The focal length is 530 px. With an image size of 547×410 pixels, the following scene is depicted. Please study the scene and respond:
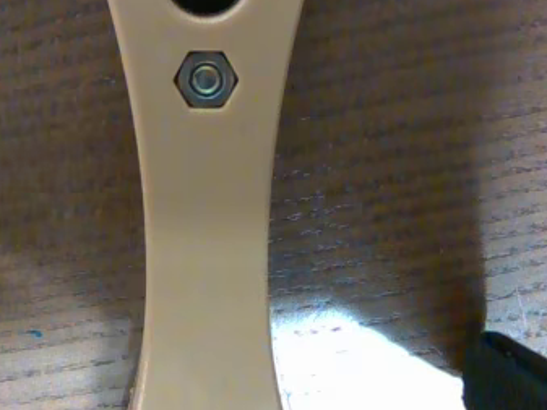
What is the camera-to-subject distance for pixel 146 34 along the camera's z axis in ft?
0.20

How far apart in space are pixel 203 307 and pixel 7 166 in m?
0.04

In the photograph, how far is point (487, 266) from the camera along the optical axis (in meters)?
0.10

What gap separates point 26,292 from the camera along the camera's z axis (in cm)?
9.0

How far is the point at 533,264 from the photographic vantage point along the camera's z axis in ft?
0.33

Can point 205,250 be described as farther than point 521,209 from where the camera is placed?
No

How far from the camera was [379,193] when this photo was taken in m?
0.09

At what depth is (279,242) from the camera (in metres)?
0.09

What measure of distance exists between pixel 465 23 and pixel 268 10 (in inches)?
1.40

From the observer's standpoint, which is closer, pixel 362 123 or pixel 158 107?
pixel 158 107

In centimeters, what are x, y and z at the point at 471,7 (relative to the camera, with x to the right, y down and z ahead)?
(2.9, -3.0, 8.1)

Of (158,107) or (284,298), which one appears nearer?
(158,107)

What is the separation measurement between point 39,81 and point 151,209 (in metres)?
0.03

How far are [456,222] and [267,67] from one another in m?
0.05

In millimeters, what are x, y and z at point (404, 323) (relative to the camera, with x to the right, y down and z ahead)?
(23, 21, 101)

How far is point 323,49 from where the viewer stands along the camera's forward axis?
8.1 cm

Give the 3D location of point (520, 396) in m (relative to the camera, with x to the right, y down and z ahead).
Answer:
(0.036, 0.028, 0.085)

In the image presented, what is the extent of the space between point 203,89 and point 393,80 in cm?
3.4

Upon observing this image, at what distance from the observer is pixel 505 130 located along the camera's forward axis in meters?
0.09

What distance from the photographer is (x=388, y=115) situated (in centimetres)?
8.6
